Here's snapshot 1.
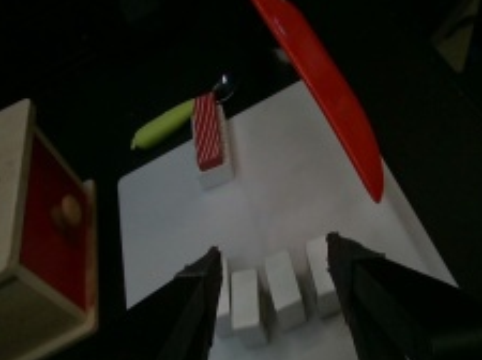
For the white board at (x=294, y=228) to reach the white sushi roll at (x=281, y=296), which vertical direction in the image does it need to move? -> down
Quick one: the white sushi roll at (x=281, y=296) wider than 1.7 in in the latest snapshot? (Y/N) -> N
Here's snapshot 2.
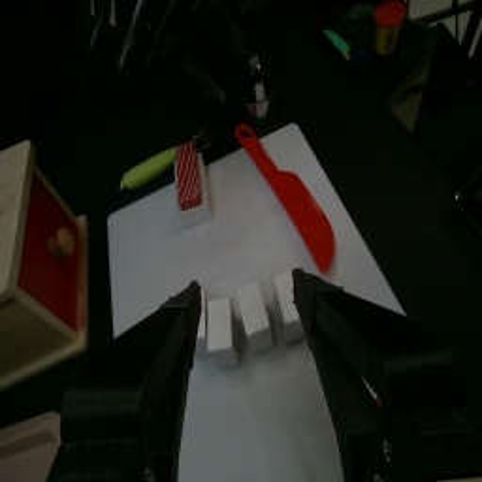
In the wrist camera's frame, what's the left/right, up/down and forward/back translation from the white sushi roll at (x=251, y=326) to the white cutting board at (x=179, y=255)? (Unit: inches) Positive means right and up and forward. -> -3.1, 1.7, 3.6
